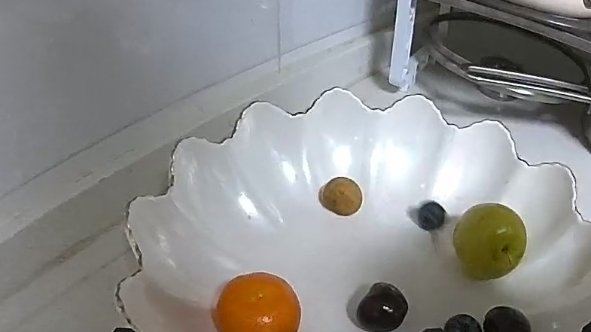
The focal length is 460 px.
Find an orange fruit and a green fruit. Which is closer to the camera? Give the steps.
Orange fruit: pixel (255, 313), depth: about 23.1 cm
Green fruit: pixel (490, 235), depth: about 25.8 cm
Depths: 23.1 < 25.8
Closer: orange fruit
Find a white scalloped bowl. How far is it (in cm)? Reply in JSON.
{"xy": [239, 208], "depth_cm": 30.0}
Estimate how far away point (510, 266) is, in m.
0.262
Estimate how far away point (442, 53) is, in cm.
43.1
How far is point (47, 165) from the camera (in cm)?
28.3
